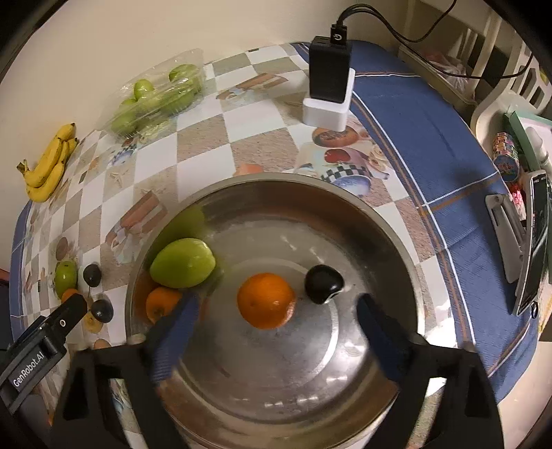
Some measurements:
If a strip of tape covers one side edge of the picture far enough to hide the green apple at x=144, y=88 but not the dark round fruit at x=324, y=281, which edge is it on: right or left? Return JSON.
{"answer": "left"}

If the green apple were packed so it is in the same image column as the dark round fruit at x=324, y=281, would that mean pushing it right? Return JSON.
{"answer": "yes"}

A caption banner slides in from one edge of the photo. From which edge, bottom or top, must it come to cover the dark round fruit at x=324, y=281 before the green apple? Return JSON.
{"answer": "bottom"}

